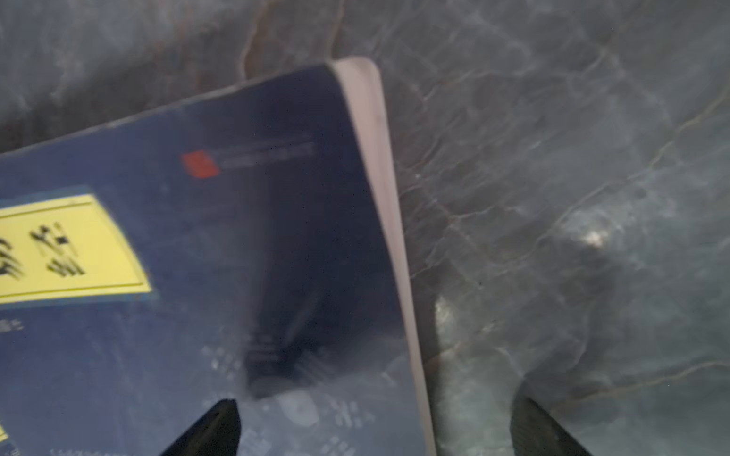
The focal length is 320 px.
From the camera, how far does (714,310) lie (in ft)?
0.235

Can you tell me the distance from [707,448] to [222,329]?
0.450 ft

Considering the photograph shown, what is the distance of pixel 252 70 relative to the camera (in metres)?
0.089

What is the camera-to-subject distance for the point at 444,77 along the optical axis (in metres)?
0.075

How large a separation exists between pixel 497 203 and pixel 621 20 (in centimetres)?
4.1

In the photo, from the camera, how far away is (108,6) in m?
0.097

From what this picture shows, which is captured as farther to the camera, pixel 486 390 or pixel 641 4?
pixel 486 390

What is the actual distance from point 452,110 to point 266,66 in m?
0.051

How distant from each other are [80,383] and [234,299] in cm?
8.2

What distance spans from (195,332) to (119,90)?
0.076m

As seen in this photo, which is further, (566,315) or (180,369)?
(180,369)

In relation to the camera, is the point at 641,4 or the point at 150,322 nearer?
the point at 641,4

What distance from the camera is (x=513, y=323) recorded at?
88mm

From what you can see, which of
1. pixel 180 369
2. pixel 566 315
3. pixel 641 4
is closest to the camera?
pixel 641 4

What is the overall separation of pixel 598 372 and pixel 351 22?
10.7 cm

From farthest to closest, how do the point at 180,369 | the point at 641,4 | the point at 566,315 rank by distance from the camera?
1. the point at 180,369
2. the point at 566,315
3. the point at 641,4

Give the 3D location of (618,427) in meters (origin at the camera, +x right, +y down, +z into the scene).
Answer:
(0.073, 0.054, 0.087)

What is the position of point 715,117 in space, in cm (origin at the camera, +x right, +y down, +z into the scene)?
(7.0, -2.1, 6.2)

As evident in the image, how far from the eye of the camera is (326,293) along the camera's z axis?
0.265 feet

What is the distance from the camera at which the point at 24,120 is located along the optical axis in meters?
0.122

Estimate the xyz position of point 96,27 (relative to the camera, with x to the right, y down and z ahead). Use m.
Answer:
(-0.082, -0.057, 0.100)

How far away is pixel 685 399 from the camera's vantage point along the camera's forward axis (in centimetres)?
7.9

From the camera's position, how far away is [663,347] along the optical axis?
7.7 centimetres
